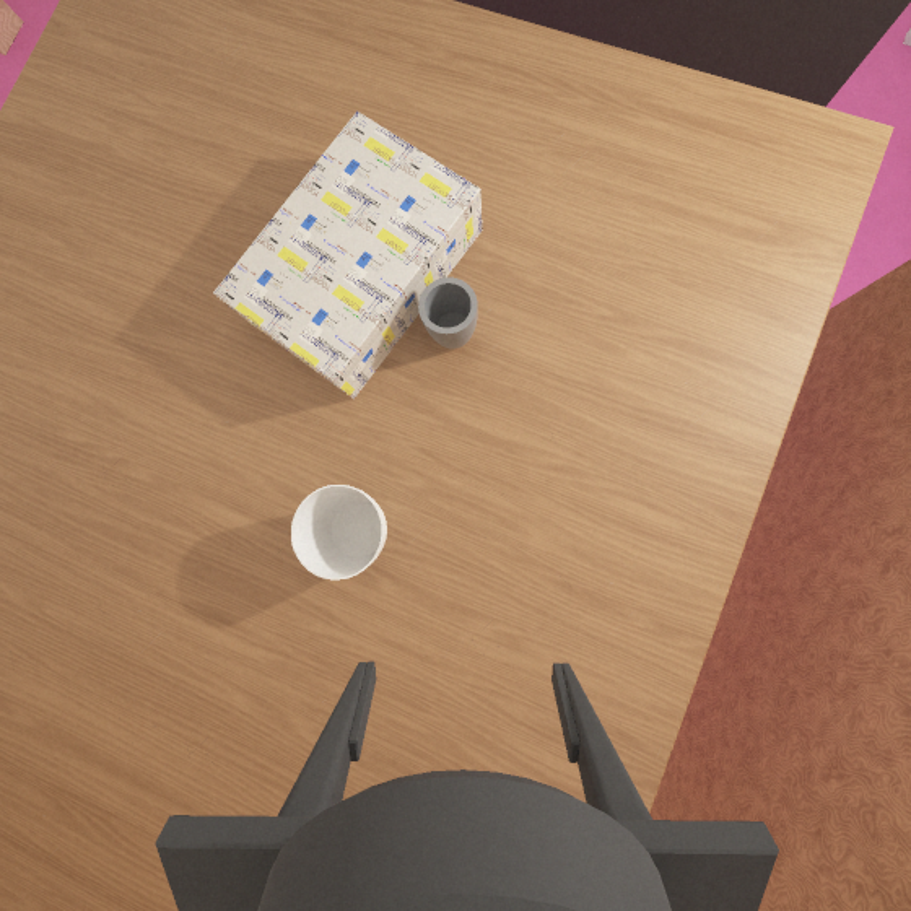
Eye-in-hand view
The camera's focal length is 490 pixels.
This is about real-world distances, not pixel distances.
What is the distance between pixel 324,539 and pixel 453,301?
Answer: 220 millimeters
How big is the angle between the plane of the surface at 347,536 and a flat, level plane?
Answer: 0 degrees
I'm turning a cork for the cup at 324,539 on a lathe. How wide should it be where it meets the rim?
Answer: 65 millimeters
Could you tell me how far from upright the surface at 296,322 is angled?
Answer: 90 degrees
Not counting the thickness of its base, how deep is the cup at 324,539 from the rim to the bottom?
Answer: 55 millimeters
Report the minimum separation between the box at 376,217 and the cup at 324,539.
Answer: 78 millimeters
